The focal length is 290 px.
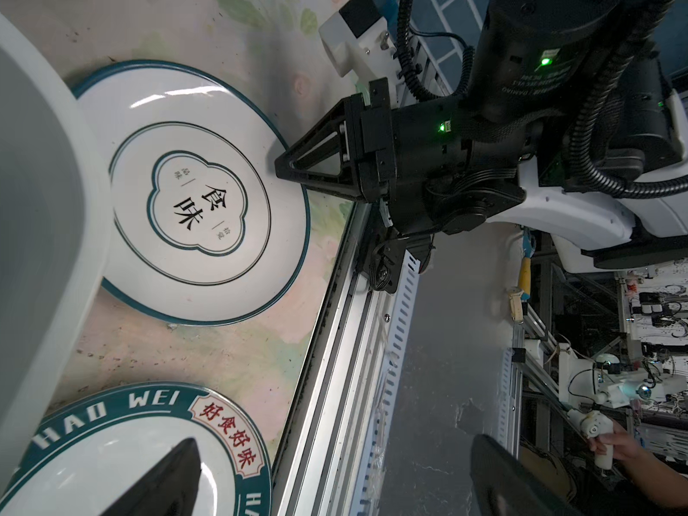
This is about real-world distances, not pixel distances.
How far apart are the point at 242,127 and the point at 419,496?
0.454m

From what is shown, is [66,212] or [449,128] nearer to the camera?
[66,212]

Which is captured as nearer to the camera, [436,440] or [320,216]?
[320,216]

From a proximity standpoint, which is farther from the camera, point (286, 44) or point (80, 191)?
point (286, 44)

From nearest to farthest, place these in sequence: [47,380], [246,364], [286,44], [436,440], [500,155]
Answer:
[47,380]
[500,155]
[246,364]
[286,44]
[436,440]

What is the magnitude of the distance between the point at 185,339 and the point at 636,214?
1.228 feet

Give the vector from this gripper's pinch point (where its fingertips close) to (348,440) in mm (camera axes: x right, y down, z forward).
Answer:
(8, 123, 204)

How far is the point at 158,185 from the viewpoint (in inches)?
8.27

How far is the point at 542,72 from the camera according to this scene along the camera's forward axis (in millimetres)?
162

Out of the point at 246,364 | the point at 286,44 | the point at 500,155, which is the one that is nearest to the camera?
the point at 500,155

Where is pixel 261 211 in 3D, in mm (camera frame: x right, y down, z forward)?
(-76, -38, 265)

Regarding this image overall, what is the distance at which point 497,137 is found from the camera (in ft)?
0.674

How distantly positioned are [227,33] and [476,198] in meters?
0.256

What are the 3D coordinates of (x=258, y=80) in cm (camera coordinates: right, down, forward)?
(-8.3, -15.7, 28.6)

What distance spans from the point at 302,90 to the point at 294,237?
0.156 metres

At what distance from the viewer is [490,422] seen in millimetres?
524

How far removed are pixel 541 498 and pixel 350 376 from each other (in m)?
0.263

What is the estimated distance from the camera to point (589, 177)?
19.7 centimetres

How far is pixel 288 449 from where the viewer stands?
24.8cm

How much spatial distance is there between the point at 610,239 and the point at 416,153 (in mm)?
222

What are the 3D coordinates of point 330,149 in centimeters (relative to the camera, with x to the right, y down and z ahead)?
(-1.2, -8.0, 24.2)

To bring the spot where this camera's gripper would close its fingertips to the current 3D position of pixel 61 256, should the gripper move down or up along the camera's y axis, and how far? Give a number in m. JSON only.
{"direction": "up", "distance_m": 0.059}

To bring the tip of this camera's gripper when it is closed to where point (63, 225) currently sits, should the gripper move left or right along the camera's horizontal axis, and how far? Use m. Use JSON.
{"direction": "left", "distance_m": 0.103}

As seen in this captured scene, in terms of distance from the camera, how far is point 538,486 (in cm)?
6.7

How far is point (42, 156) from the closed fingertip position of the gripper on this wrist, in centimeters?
15.3

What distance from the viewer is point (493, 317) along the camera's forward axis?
0.589 metres

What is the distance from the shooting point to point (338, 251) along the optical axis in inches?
13.01
